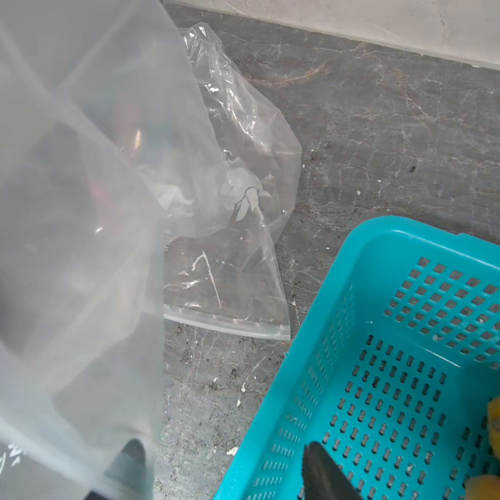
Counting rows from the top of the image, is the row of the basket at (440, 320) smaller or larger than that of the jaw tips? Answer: The row number is smaller for the basket at (440, 320).
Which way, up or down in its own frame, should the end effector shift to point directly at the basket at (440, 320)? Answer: You'd move down.
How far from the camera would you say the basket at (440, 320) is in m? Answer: Its depth is about 0.25 m.
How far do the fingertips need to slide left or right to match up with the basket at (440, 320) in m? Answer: Approximately 0.17 m right.
